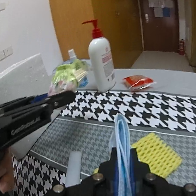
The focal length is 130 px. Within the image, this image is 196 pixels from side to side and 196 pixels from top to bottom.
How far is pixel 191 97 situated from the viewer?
257 mm

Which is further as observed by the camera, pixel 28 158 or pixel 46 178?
pixel 28 158

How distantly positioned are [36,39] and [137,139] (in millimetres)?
1541

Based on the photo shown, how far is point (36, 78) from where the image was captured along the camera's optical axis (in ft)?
0.85

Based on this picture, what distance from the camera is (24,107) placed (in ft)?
0.42

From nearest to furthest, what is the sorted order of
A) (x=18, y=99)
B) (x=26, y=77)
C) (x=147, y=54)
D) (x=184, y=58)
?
(x=18, y=99), (x=26, y=77), (x=184, y=58), (x=147, y=54)

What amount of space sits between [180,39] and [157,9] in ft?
3.44

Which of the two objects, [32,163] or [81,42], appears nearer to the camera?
[32,163]

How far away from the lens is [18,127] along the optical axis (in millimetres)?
97

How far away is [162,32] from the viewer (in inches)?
115.91

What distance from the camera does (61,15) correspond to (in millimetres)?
1332

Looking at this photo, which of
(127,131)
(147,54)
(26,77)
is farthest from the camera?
(147,54)

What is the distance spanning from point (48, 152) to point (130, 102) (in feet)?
0.69

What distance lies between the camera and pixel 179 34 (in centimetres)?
272.3

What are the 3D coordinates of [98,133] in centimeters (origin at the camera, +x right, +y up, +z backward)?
(-0.1, -6.6, -23.8)

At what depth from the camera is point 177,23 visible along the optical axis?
258.2 cm

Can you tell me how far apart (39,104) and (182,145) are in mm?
214

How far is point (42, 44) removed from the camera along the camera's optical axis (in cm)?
136.4

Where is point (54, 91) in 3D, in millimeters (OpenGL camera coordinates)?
(-64, 11, -183)

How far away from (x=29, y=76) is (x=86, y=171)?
8.33 inches

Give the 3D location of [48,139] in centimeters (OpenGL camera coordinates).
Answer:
(-11.1, -8.5, -26.1)

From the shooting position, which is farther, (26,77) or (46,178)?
(26,77)

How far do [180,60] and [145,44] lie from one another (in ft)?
3.93
